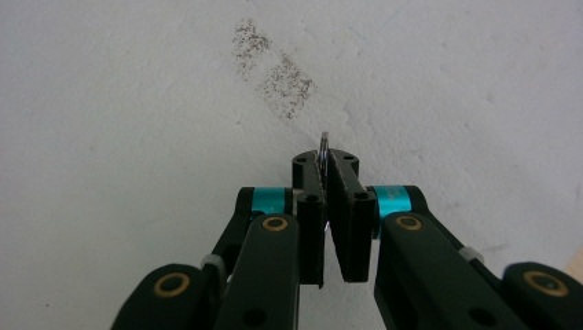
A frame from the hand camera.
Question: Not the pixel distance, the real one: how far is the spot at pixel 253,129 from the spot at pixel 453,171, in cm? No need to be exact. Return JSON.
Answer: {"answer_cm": 9}

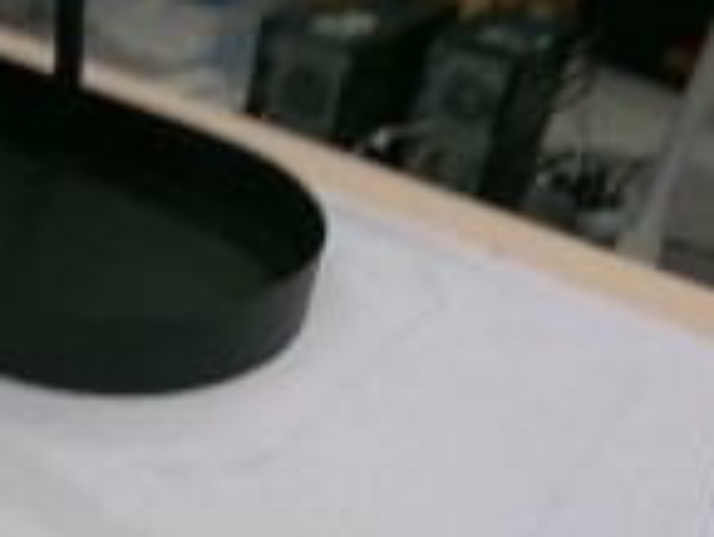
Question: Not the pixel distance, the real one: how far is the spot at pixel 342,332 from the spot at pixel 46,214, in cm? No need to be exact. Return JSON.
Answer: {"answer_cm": 13}

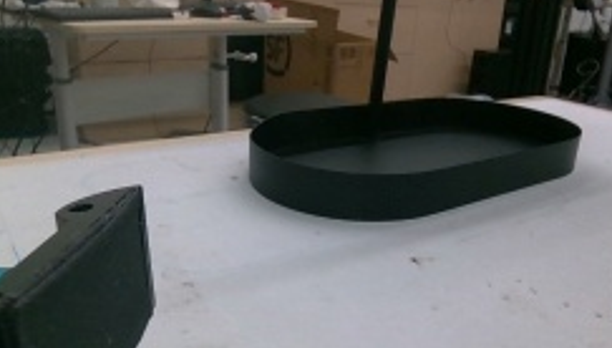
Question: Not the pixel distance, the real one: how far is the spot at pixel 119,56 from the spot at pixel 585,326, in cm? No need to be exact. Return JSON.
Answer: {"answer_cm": 190}

